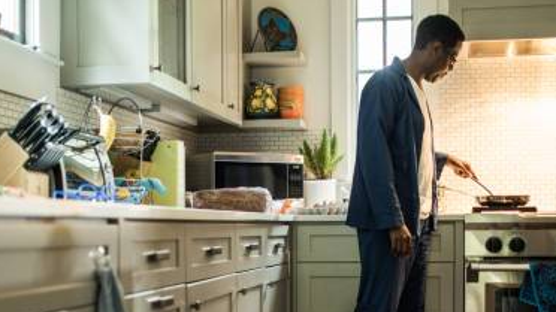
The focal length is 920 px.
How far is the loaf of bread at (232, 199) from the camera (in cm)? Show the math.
Edge pixels: (192, 199), (272, 199)
Physical size ≈ 35.1 cm
Size in pixels = 272 - 192 = 80 px
Distance from the camera = focal length × physical size / size in pixels = 920 × 35.1 / 80 = 403.6 cm
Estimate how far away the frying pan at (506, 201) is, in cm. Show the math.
Edge pixels: (476, 202), (529, 201)
Physical size ≈ 25.1 cm
Size in pixels = √((529 - 476)² + (202 - 201)²) = 53 px
Distance from the camera = focal length × physical size / size in pixels = 920 × 25.1 / 53 = 435.7 cm
